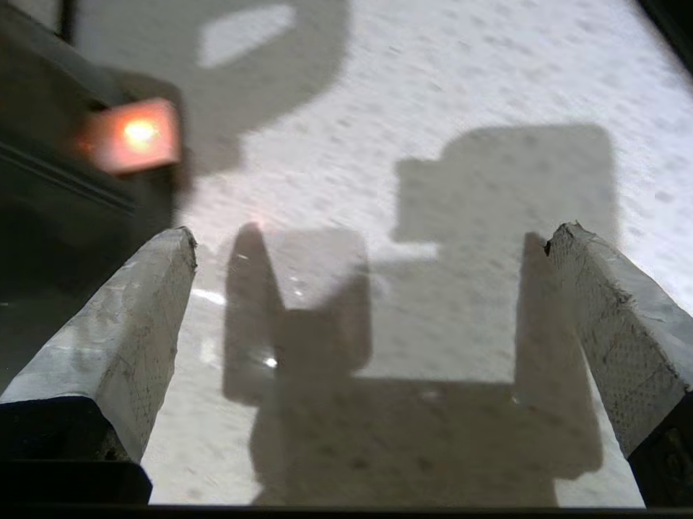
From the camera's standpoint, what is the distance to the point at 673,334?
0.084m

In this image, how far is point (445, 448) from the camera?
5.31 inches

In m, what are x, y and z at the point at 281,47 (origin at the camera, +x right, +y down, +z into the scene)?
(-0.025, -0.080, 0.176)

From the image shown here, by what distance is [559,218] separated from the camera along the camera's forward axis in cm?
14.2

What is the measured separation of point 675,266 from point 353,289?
92mm

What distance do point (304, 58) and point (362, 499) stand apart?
152 millimetres

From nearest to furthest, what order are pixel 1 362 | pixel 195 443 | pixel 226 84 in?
pixel 1 362
pixel 195 443
pixel 226 84

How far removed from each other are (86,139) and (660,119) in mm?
166

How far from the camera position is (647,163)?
13.8cm

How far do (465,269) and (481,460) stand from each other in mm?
55

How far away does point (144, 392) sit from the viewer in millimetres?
88

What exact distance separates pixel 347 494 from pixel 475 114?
12.6 cm

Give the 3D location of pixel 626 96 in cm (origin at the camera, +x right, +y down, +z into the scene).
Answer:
(8.5, -5.0, 14.4)

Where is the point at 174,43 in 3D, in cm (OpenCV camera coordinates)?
(-7.0, -8.8, 18.7)

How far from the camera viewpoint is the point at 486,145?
15.2 centimetres

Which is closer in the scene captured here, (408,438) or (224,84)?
(408,438)

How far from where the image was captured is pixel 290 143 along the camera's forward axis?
168 millimetres

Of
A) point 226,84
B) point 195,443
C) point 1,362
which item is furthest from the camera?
point 226,84

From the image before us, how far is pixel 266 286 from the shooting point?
6.22 inches

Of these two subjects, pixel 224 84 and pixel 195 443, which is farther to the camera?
pixel 224 84

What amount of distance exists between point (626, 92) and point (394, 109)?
71 mm

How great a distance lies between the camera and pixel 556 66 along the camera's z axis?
15.1 cm
